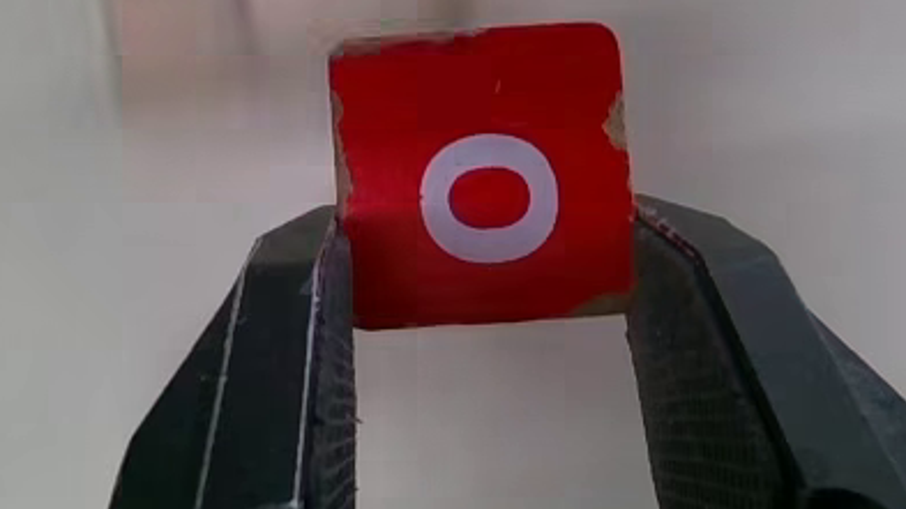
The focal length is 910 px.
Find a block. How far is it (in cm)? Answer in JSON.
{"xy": [480, 178], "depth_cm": 9.3}
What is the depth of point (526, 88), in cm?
9.5
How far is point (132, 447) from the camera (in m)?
0.065
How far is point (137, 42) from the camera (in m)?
0.130
